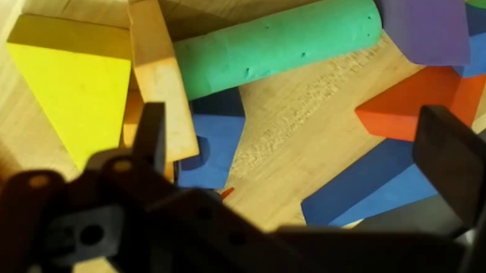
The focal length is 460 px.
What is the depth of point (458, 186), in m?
0.134
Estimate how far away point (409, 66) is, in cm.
36.0
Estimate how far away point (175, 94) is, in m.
0.248
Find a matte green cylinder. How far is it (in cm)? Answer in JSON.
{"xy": [314, 32], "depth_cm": 28.0}
